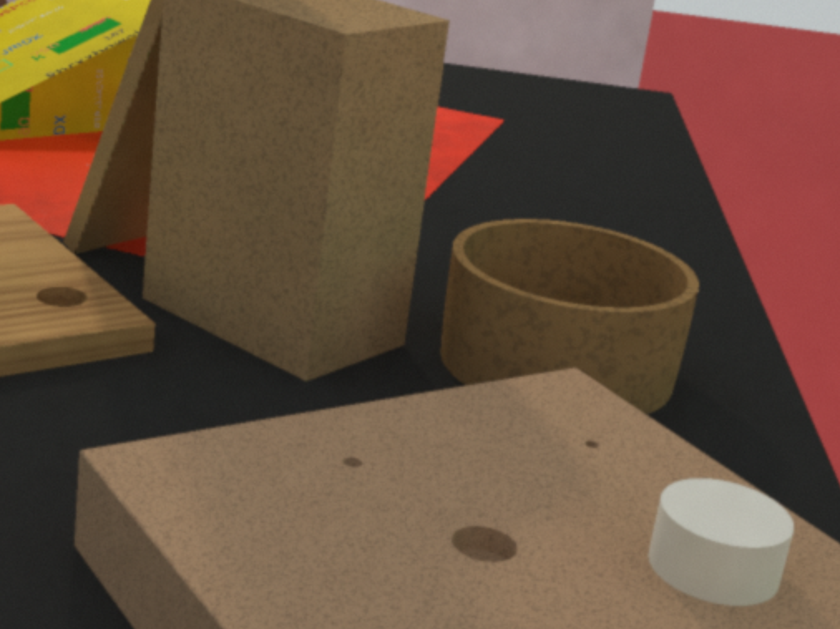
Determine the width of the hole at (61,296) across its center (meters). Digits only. 0.019
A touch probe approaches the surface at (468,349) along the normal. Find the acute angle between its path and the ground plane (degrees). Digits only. 2
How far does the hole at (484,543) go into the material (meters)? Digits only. 0.007
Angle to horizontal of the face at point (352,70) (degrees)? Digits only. 90
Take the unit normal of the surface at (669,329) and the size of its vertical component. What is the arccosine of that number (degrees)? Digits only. 89
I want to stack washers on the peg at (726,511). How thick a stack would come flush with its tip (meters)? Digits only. 0.017
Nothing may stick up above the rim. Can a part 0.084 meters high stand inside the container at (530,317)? Nope.
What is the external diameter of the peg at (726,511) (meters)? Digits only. 0.035
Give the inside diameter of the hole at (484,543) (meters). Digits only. 0.018
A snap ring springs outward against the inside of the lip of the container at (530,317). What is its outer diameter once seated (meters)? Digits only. 0.086
